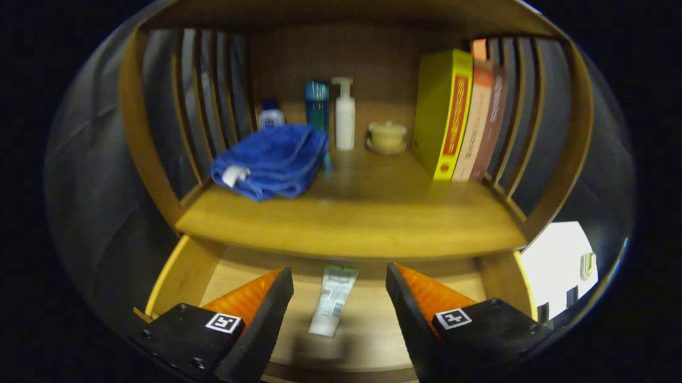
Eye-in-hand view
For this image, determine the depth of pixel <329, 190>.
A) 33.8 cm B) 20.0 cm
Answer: A
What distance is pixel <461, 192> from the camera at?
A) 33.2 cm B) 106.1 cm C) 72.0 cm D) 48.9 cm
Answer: A
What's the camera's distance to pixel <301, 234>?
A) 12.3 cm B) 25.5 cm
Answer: B
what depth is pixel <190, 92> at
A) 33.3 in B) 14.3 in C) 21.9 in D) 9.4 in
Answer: D
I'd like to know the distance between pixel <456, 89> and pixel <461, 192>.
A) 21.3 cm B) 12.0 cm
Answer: A
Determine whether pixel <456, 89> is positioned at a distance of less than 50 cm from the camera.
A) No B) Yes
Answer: B
